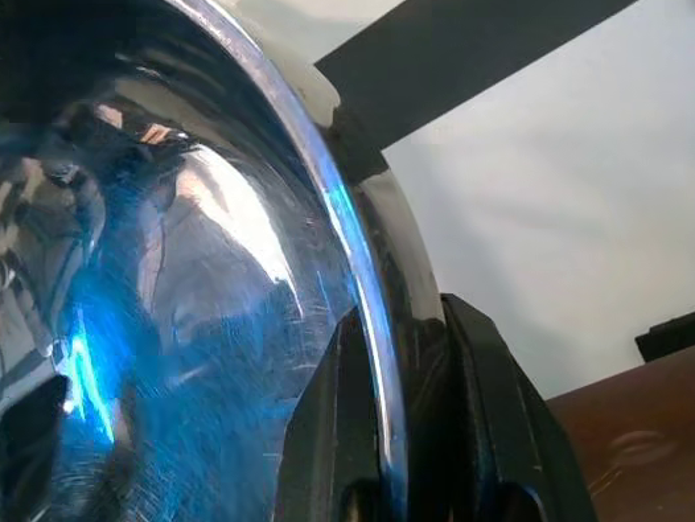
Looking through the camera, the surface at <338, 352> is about 8.0 cm away.
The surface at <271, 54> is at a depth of 7.3 cm.
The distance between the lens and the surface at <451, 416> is 7.7 cm.
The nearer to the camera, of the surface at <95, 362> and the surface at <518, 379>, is the surface at <518, 379>.
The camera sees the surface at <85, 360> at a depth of 16.7 cm.
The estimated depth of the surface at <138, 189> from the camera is 15.0 cm.
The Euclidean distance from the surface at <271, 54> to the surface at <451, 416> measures 5.7 cm.
